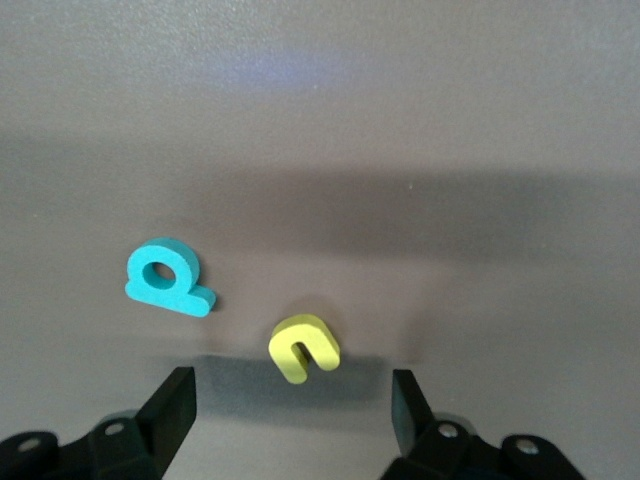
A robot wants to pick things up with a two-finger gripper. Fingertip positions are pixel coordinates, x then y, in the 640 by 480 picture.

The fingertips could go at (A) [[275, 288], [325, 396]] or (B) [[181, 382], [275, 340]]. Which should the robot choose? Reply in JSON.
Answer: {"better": "A", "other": "finger_hits_object"}

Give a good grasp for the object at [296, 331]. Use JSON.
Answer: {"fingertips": [[254, 365], [356, 319]]}

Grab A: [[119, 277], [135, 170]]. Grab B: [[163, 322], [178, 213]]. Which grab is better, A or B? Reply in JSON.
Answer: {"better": "B", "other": "slips"}

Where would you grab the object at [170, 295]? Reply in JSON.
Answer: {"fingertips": [[168, 324], [189, 216]]}

